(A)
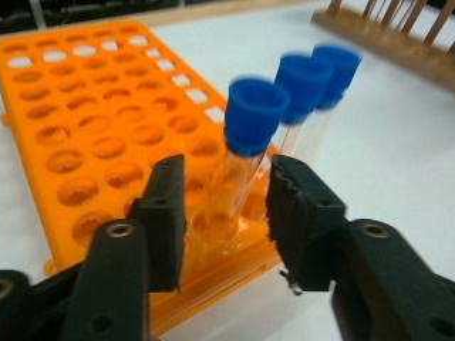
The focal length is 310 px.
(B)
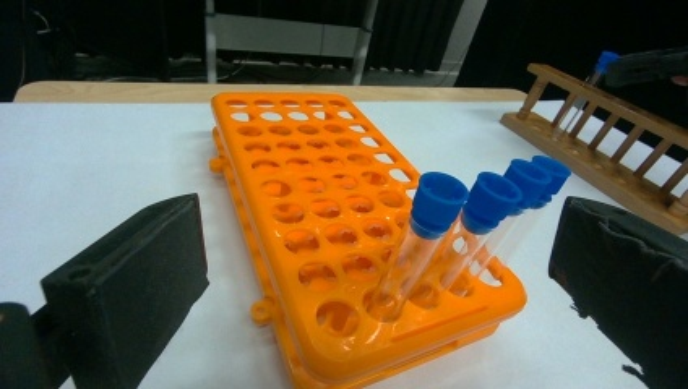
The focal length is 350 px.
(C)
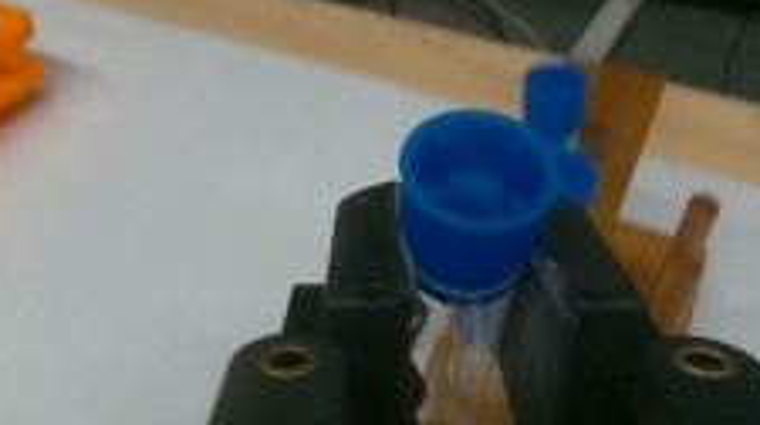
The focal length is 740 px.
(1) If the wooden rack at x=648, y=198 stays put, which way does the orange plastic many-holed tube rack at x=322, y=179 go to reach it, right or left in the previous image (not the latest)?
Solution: Right.
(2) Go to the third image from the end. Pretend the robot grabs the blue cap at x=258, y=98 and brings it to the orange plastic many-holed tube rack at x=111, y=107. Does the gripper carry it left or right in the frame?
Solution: Left.
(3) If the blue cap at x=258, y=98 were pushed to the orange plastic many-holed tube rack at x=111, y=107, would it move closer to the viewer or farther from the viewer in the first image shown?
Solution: Farther.
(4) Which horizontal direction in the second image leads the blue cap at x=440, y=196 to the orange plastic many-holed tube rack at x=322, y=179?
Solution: Left.
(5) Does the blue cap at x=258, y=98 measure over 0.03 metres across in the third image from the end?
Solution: No.
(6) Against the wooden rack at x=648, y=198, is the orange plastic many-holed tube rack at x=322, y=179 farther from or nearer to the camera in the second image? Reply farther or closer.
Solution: Closer.
